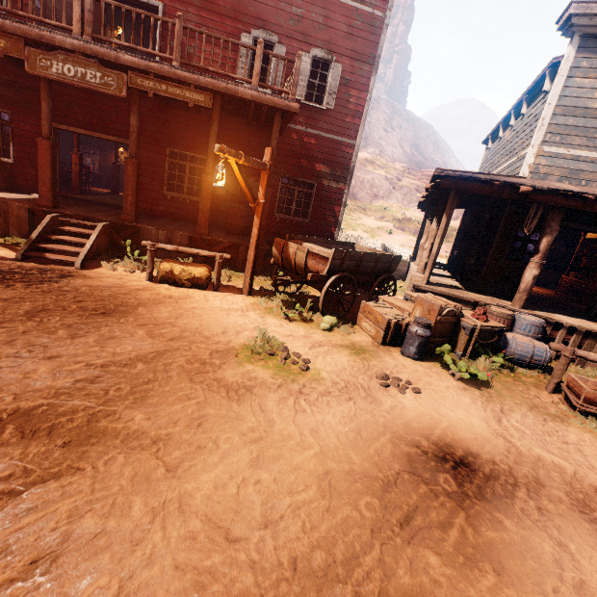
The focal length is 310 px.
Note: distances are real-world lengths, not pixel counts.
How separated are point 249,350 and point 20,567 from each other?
3.29 meters

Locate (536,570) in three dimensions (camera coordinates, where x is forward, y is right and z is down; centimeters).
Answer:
(242, 185, 211)

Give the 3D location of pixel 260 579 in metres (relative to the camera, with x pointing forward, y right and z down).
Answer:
(1.98, -0.25, 1.80)

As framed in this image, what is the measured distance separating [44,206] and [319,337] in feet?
26.4

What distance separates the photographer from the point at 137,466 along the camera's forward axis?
2549 millimetres

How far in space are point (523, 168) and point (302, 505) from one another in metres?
10.1

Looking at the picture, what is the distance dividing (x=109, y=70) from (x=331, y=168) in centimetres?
733

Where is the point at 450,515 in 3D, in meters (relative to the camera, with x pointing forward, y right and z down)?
(2.74, 1.34, 1.92)

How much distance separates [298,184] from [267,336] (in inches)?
320

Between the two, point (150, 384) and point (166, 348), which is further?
point (166, 348)

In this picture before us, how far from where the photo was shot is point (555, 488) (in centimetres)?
336

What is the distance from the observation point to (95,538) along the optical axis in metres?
2.00

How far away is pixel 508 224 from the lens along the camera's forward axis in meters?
8.16

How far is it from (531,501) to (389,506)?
5.15ft

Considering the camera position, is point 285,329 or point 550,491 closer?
point 550,491

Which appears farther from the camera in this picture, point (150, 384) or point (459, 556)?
point (150, 384)

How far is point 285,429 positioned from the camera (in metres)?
3.33

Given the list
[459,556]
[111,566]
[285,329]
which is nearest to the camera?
[111,566]

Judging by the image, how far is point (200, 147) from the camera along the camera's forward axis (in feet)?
35.2

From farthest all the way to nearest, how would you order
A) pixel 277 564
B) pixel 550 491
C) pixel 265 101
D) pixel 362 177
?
1. pixel 362 177
2. pixel 265 101
3. pixel 550 491
4. pixel 277 564

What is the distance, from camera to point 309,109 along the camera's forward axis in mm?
10990

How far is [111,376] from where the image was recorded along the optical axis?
3.61 meters

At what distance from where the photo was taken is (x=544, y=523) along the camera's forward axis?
9.46 feet
